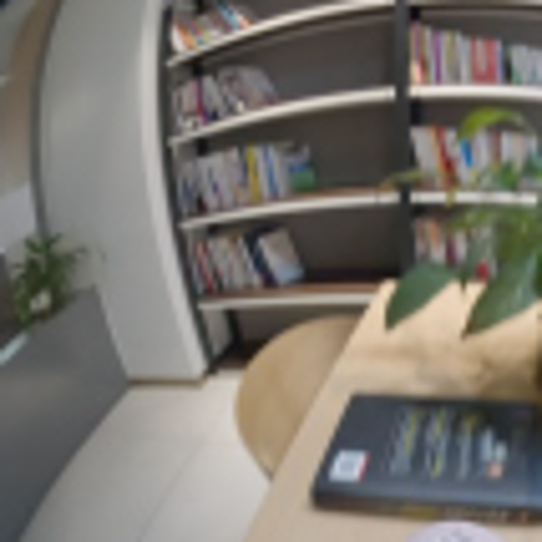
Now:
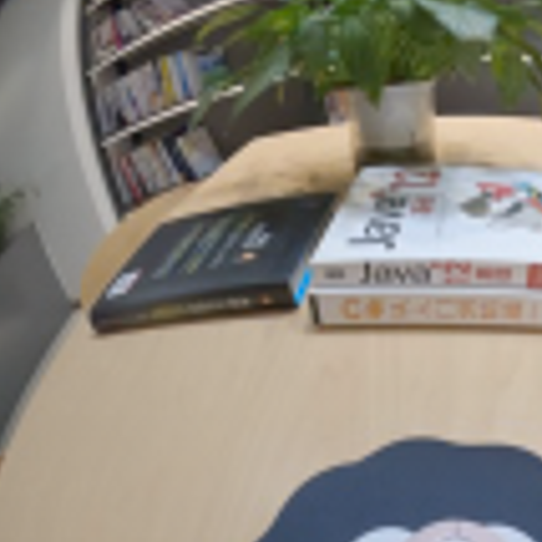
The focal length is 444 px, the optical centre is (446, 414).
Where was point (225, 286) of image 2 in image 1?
[487, 501]
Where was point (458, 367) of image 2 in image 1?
out of view
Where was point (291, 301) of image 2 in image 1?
out of view
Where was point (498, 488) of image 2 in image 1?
out of view
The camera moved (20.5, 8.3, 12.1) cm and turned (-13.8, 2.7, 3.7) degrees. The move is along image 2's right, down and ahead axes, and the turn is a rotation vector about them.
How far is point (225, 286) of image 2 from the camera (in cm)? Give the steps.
In image 1: (487, 501)
Lens distortion: too large to triangulate
Estimated depth ≈ 32.3 cm
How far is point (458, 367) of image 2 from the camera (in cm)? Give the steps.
In image 1: out of view, so can't triangulate
Estimated depth ≈ 29.7 cm
